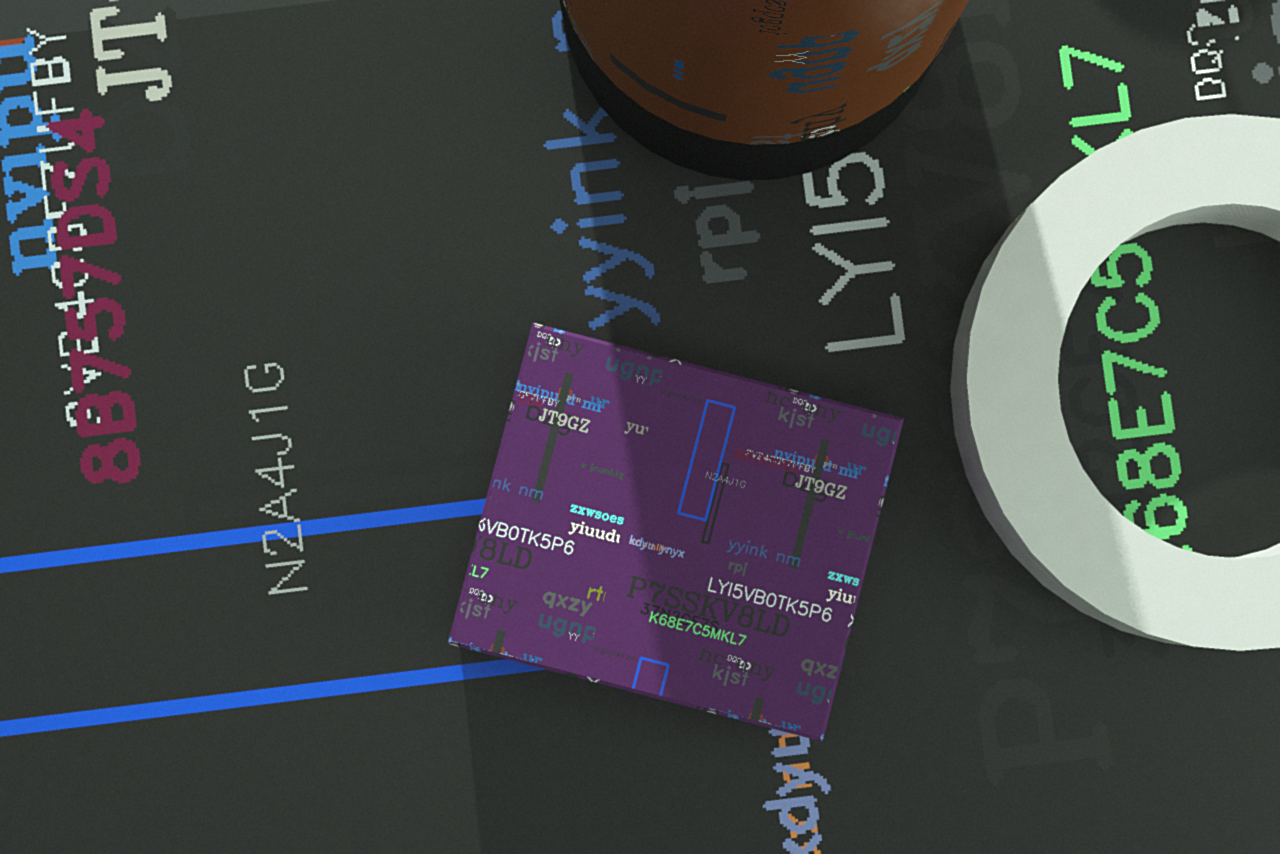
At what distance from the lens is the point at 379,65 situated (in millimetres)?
476

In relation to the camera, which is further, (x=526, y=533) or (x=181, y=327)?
(x=181, y=327)

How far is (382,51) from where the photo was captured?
1.562 feet

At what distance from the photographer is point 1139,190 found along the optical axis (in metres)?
0.449

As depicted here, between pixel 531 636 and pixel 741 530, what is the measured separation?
4.9cm

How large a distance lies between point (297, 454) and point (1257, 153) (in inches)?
8.67

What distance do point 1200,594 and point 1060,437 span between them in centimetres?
4.4

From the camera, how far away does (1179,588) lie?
44.3cm

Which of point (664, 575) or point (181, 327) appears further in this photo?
point (181, 327)

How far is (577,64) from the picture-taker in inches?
18.51

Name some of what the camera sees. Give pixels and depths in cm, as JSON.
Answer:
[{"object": "box", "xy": [676, 532], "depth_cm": 44.0}]

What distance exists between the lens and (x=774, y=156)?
44.7cm

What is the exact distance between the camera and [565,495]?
44.1cm

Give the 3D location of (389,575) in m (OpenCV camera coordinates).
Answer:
(-0.056, 0.033, 0.468)

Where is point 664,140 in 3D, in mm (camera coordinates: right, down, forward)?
(5, -62, 455)

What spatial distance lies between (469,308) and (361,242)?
0.094 feet

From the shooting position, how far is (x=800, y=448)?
441 mm
